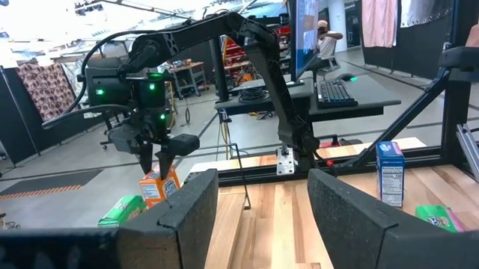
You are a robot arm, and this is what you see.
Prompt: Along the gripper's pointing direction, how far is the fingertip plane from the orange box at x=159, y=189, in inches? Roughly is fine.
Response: About 13 in

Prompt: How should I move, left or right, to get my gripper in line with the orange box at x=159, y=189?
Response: Left

